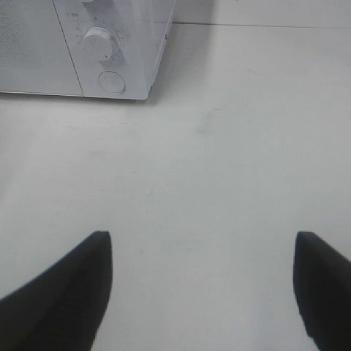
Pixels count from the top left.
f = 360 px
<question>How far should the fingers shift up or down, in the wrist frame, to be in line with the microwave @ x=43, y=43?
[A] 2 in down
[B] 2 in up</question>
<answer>B</answer>
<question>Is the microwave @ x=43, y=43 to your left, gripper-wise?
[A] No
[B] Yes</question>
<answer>B</answer>
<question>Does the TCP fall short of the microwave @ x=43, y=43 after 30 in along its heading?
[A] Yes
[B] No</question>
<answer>B</answer>
